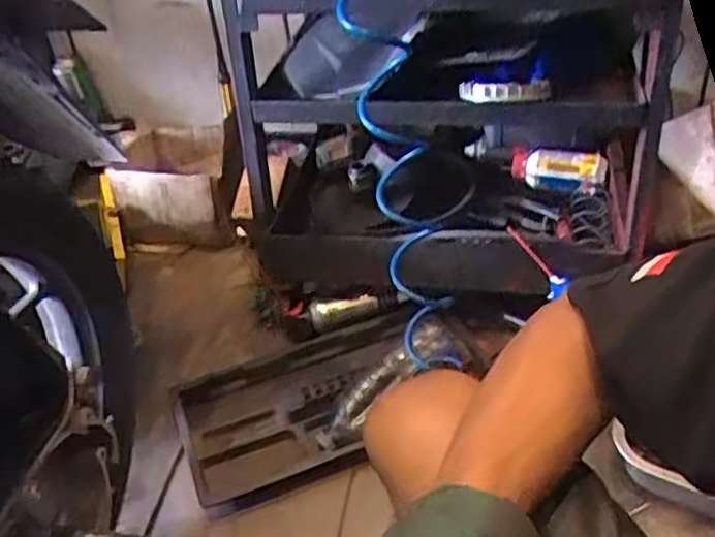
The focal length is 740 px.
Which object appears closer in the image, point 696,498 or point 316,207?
point 696,498

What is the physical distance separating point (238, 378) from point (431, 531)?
866mm

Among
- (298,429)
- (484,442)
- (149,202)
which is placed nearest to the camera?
(484,442)

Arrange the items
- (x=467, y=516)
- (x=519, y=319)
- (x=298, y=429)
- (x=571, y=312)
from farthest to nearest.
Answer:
(x=519, y=319), (x=298, y=429), (x=571, y=312), (x=467, y=516)

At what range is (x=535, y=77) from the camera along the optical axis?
3.028 feet

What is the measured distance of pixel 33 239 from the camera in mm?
988

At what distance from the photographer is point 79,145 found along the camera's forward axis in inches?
39.87

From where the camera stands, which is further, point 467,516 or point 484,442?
point 484,442

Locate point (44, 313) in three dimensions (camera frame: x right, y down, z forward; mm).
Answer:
(-342, 49, 816)

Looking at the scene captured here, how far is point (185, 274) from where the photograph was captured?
1.421 m

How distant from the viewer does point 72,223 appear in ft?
3.626

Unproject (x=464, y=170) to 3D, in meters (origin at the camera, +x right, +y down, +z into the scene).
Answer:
(0.191, -0.174, 1.331)

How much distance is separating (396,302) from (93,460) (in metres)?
0.614

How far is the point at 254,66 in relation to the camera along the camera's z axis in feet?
3.259

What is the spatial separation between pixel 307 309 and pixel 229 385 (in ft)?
0.564

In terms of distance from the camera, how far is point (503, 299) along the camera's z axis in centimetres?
111.0

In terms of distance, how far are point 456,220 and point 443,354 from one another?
0.697 feet

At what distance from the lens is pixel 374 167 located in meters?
1.218

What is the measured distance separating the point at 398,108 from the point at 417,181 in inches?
9.68

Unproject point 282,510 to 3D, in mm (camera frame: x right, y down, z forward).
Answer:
(-96, 311, 955)

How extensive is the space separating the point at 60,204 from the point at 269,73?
0.346 m

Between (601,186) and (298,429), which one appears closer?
(298,429)

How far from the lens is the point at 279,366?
3.691 feet
